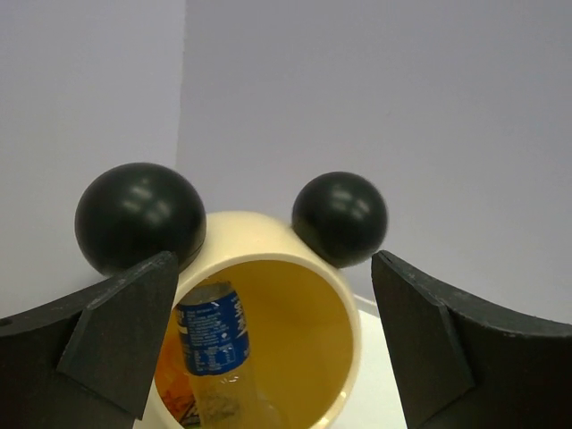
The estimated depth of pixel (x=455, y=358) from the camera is 77 mm.
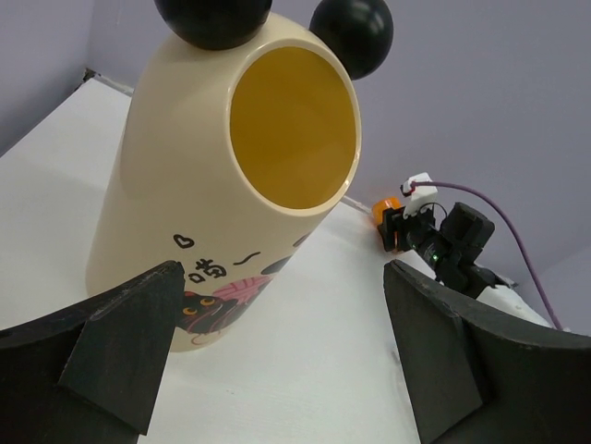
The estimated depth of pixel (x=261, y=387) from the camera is 446 mm.
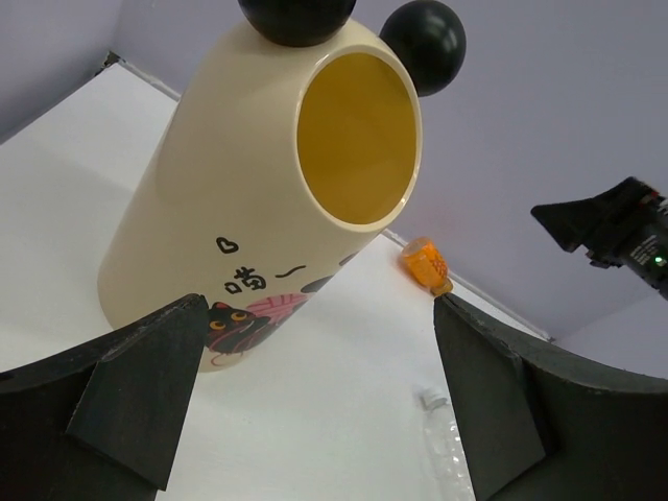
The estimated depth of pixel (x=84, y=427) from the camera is 78 mm.
